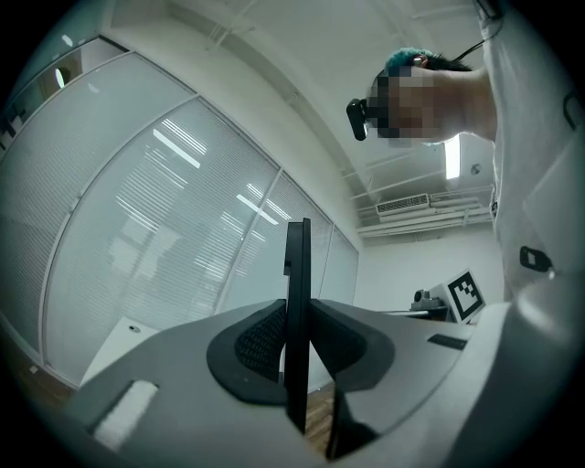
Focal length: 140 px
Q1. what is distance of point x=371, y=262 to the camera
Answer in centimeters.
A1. 247.0 centimeters

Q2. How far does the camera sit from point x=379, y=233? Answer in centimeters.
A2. 243.2 centimeters

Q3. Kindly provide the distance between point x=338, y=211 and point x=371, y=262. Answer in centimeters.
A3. 127.7 centimeters

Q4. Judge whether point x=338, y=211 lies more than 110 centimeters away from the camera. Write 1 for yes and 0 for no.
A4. 1

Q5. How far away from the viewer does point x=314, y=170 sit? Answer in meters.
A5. 1.800 meters

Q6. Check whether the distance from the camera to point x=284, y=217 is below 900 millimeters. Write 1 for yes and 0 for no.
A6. 0

